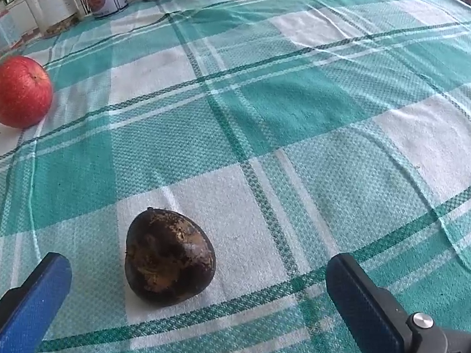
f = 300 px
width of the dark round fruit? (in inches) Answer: 1.6 inches
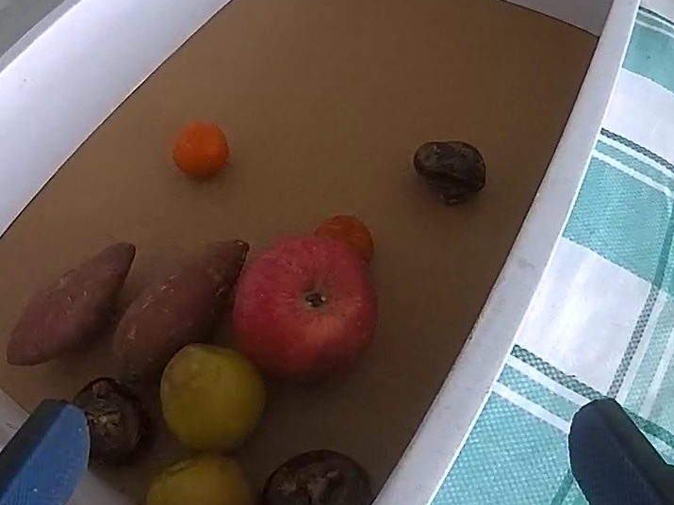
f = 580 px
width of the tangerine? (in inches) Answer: 1.4 inches
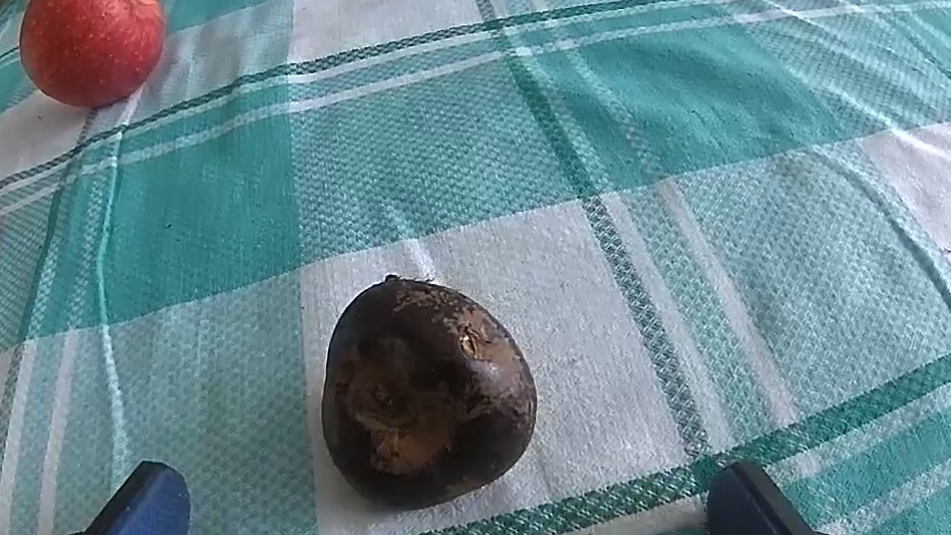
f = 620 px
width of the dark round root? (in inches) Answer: 1.6 inches
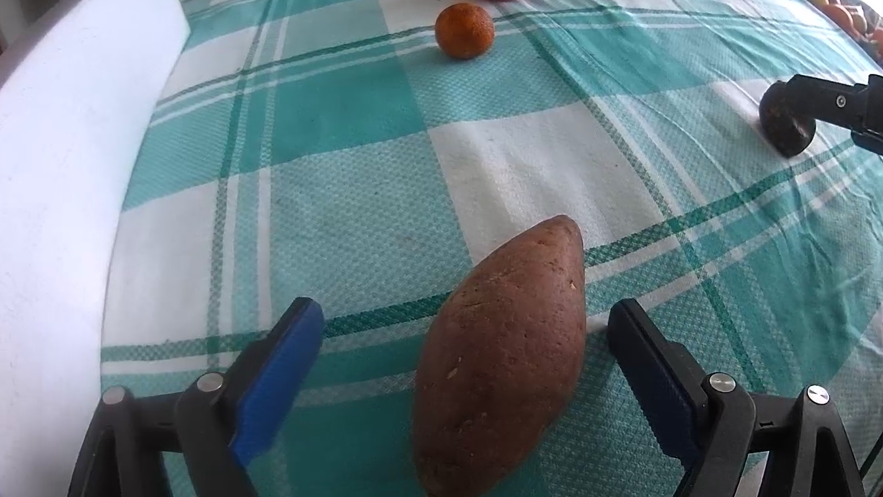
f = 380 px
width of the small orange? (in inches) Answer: 1.3 inches
